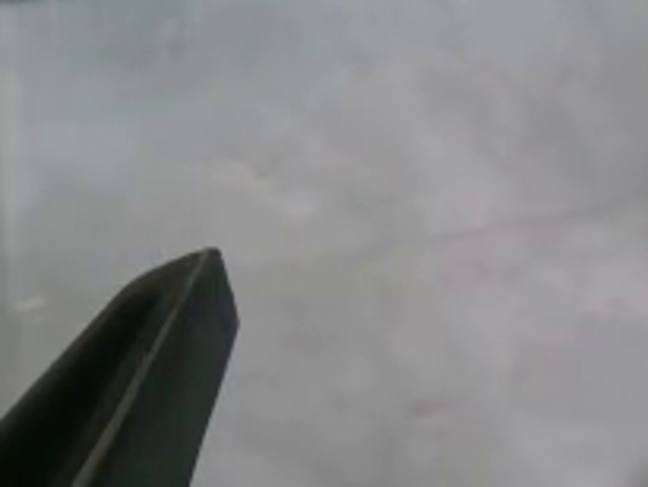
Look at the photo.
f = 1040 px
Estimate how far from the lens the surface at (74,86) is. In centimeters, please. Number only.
90.4
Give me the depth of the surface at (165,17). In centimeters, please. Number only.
91.3
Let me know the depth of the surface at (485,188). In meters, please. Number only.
0.819
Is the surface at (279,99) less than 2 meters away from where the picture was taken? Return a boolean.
True
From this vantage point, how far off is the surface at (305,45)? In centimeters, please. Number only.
88.6
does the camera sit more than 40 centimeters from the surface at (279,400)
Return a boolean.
True
